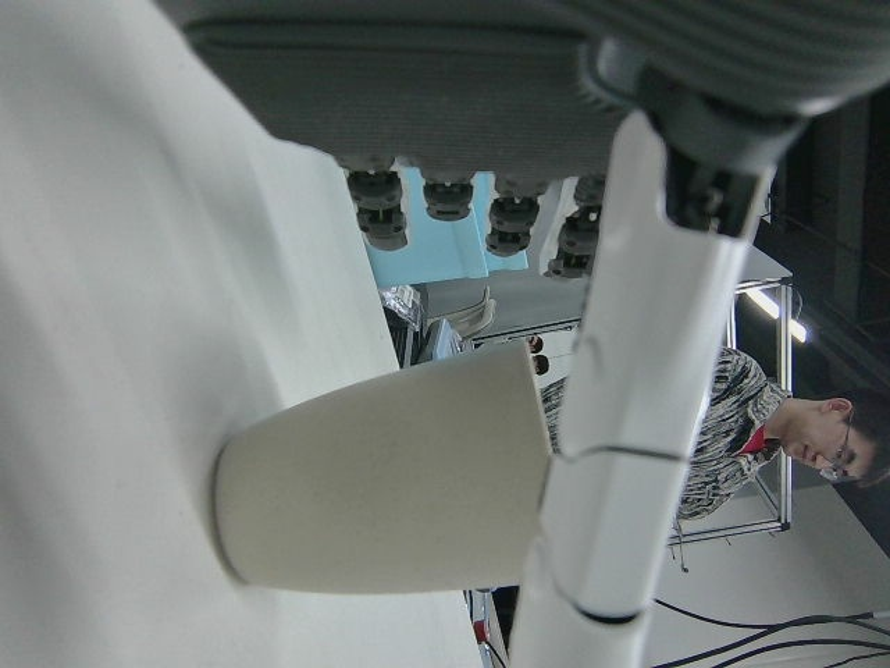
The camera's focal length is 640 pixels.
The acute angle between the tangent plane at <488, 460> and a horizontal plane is 85°.
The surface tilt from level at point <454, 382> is 84°.
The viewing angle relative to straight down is 83°.
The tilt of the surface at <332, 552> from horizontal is 79°.
